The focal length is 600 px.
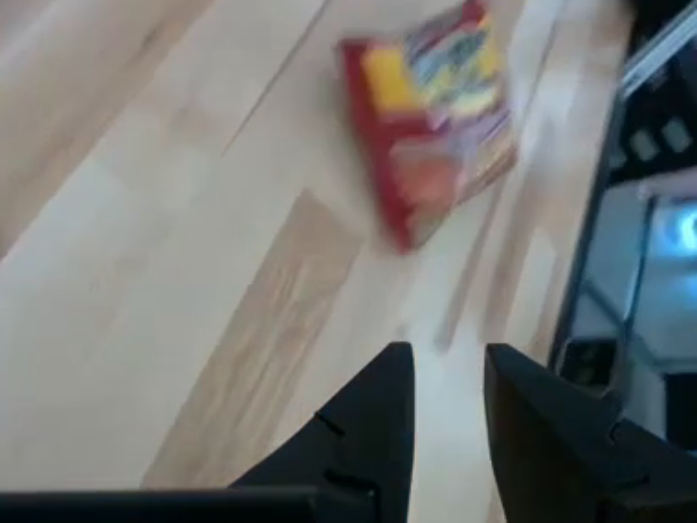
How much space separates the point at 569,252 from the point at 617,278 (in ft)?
7.530

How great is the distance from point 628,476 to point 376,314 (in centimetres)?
27.1

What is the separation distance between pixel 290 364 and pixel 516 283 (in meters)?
0.197

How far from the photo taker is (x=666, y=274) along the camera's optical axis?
280.2 cm

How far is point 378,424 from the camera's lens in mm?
72

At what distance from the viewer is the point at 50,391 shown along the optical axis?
22.3cm

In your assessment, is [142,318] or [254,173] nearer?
[142,318]

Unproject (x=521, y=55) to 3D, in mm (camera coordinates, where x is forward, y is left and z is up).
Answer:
(467, -139, 164)

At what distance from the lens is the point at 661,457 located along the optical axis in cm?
6.2

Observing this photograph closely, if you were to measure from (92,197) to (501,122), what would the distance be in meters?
0.240

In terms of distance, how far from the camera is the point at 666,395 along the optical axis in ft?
7.918

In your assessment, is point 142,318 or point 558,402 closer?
point 558,402

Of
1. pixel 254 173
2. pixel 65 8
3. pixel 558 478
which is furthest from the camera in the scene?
pixel 254 173

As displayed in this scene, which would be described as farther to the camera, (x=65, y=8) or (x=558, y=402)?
(x=65, y=8)

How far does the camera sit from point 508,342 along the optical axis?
1.317 feet

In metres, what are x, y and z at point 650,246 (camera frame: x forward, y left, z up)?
(2.753, -1.456, 0.071)

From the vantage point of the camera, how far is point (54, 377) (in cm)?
22.4

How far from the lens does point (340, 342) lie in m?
0.310

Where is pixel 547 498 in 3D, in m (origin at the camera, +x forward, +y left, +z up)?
(0.071, -0.024, -0.029)

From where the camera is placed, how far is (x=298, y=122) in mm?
314

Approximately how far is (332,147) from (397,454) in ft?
0.899

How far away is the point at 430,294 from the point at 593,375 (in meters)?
0.134

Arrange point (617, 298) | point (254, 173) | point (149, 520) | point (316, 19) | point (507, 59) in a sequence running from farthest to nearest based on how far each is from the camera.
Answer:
point (617, 298), point (507, 59), point (316, 19), point (254, 173), point (149, 520)
